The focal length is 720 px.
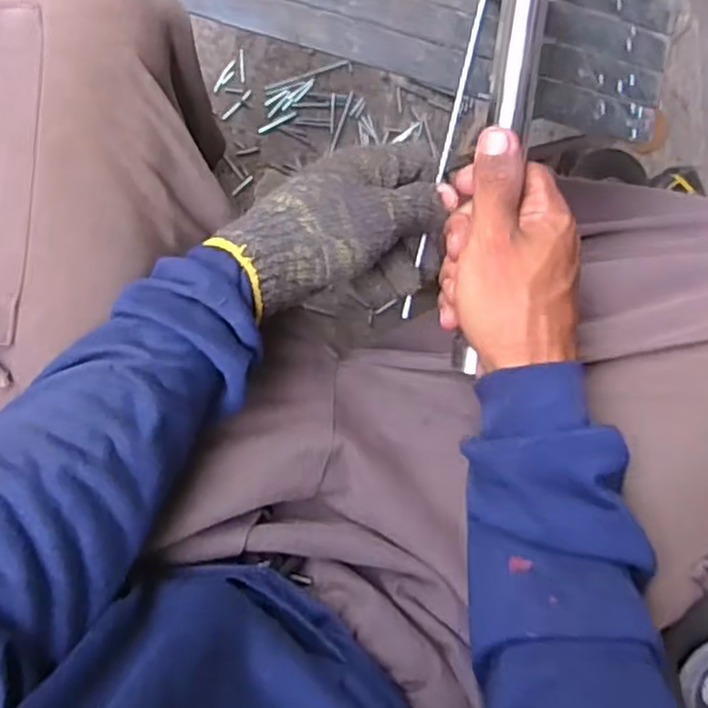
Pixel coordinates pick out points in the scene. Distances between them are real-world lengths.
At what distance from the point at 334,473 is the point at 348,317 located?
1.452ft

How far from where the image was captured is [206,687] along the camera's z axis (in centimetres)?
32.0

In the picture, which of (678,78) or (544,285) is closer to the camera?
(544,285)

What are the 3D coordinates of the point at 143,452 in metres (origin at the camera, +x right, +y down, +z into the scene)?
(-0.097, 0.042, 0.334)

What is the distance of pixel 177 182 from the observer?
0.357 meters

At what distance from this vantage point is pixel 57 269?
1.064ft

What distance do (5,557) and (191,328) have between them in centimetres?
12.0

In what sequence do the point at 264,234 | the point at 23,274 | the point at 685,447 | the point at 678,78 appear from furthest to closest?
the point at 678,78 > the point at 685,447 > the point at 264,234 > the point at 23,274

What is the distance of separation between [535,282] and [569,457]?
8.2cm

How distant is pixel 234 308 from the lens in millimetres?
351

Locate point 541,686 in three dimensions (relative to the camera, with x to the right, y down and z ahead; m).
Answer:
(0.081, 0.144, 0.376)

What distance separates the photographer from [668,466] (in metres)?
0.421

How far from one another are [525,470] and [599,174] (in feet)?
1.798

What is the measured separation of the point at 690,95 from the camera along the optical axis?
0.895m

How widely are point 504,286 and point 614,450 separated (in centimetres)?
9.0

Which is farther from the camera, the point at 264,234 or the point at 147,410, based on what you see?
the point at 264,234

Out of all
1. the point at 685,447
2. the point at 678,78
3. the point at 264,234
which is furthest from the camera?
the point at 678,78

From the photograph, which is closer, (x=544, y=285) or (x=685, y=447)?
(x=544, y=285)

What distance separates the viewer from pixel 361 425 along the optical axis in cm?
45.0

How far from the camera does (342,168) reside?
1.313 feet

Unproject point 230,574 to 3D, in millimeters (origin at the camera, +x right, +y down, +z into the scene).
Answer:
(-64, 105, 383)

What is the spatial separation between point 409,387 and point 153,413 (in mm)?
187

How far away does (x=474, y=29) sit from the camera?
43.5 centimetres
